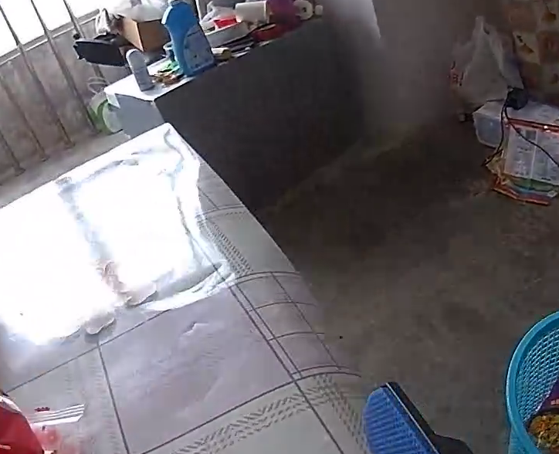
Question: Give the 3D distance separating the grey cabinet near column 254, row 116 and the point near column 215, row 340. No need to be exact. Use a full sentence.
Answer: Measured point to point, the grey cabinet near column 254, row 116 and the point near column 215, row 340 are 100 cm apart.

Question: Give the 3D distance separating the blue basket near column 524, row 363 and the spot at column 16, row 189. No need to be exact. Use a full sentence.
Answer: The actual distance between the blue basket near column 524, row 363 and the spot at column 16, row 189 is close to 223 cm.

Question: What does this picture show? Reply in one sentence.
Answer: A room with a bare grey floor, a table under a shiny patterned cover, a cluttered counter by a barred window, and a blue basket at the right edge.

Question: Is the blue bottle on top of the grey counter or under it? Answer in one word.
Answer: On

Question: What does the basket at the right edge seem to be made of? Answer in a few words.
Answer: Blue plastic

